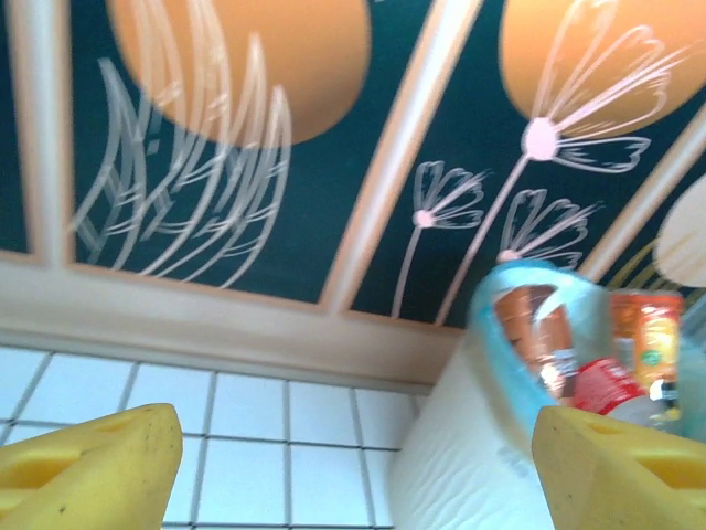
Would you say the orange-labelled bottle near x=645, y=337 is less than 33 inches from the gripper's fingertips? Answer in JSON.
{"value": true}
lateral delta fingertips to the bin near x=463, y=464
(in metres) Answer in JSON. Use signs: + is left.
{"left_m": -0.100}
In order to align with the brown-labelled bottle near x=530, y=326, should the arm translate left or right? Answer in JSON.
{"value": "right"}
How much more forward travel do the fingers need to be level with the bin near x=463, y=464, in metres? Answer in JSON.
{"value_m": 0.205}
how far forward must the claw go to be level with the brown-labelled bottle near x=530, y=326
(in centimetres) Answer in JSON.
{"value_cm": 22.5}
